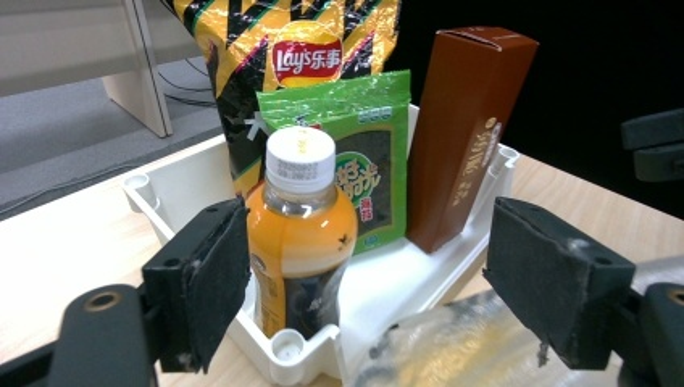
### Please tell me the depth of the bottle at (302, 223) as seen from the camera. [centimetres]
15.8 centimetres

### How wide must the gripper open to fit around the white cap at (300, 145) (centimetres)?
2.9 centimetres

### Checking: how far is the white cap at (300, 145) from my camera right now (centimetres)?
15.1 centimetres

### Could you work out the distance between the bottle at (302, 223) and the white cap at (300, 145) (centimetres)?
3.5 centimetres

